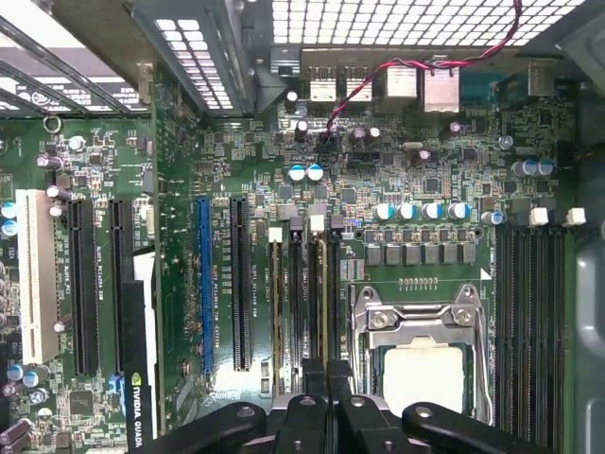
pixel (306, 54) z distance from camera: 16.6 centimeters.
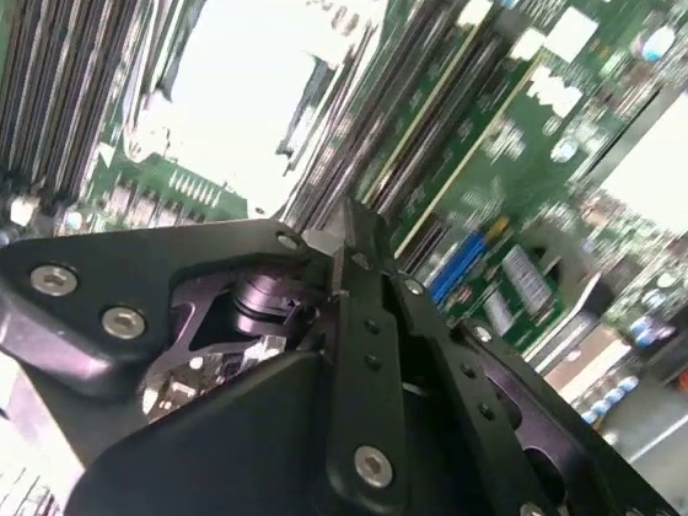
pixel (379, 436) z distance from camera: 7.0 centimeters.
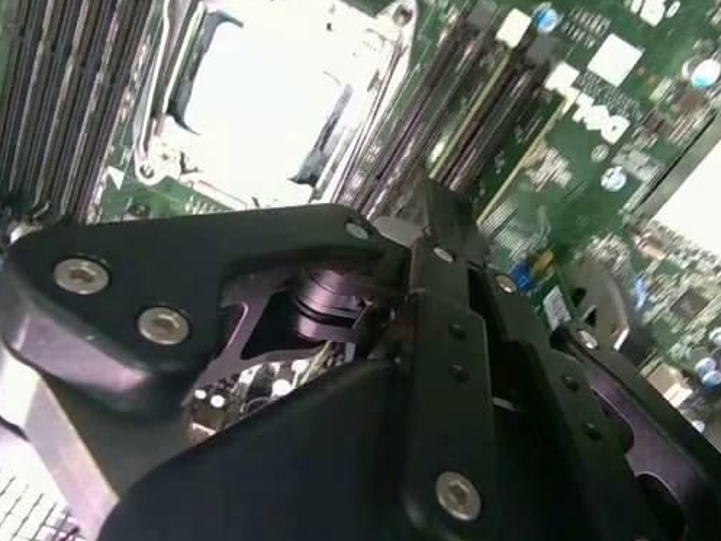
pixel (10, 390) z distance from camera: 7.5 centimeters.
